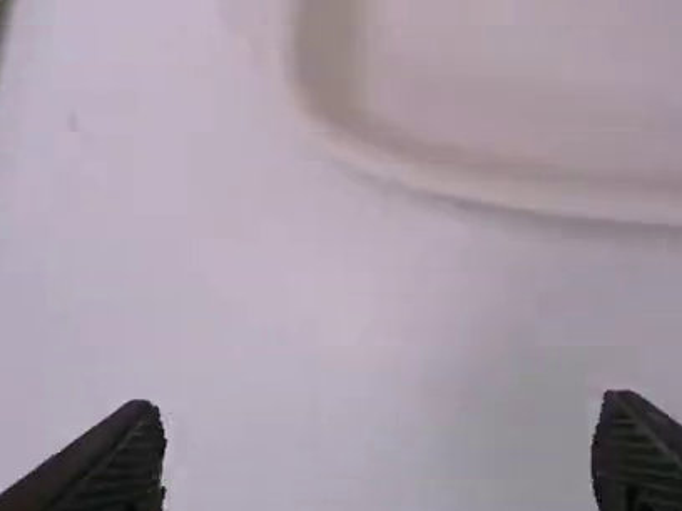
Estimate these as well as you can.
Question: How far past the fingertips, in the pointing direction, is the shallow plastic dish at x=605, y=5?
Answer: 179 millimetres

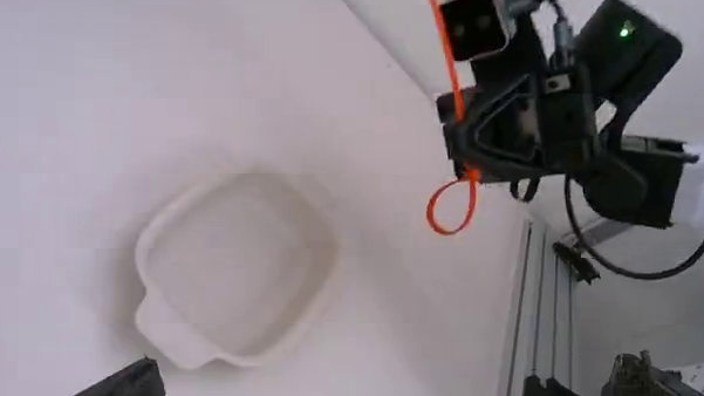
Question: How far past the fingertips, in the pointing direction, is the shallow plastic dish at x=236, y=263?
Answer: 284 millimetres

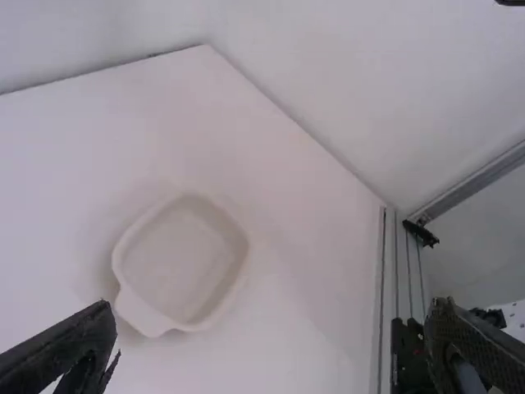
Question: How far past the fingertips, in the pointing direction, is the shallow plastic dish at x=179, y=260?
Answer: 275 millimetres

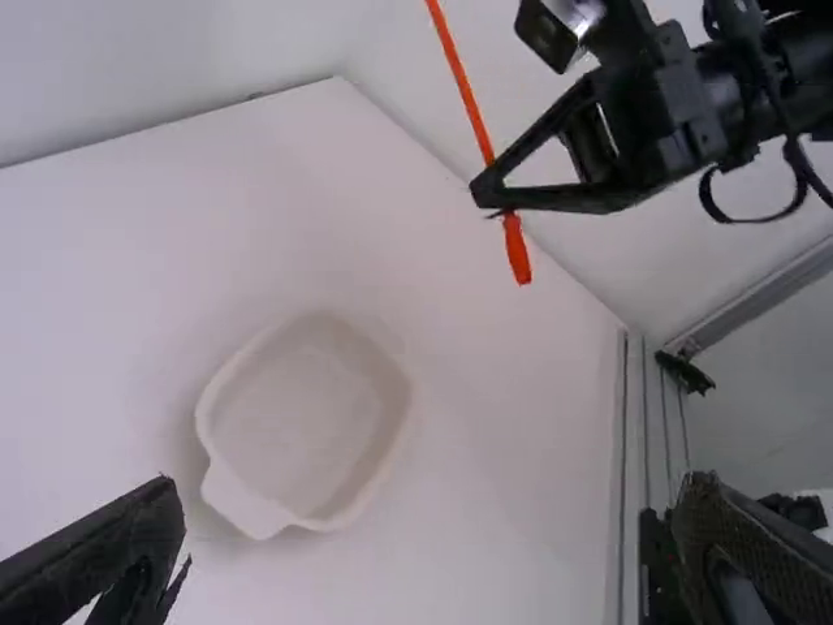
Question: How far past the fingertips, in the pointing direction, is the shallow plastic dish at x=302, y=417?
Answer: 278 millimetres

